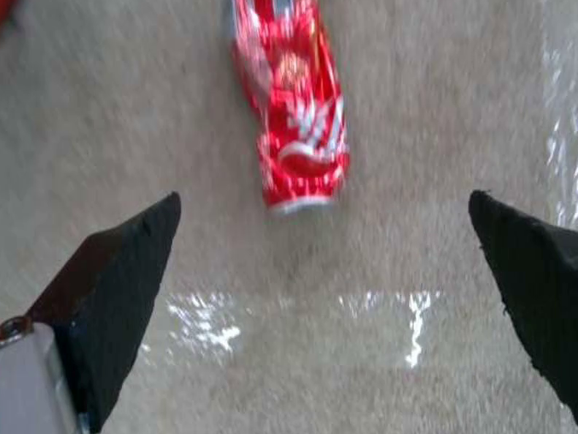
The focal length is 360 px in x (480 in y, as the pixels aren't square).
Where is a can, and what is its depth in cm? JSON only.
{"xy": [289, 82], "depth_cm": 22.7}
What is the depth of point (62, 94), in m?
0.29
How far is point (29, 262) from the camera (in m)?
0.28
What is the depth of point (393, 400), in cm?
25.9
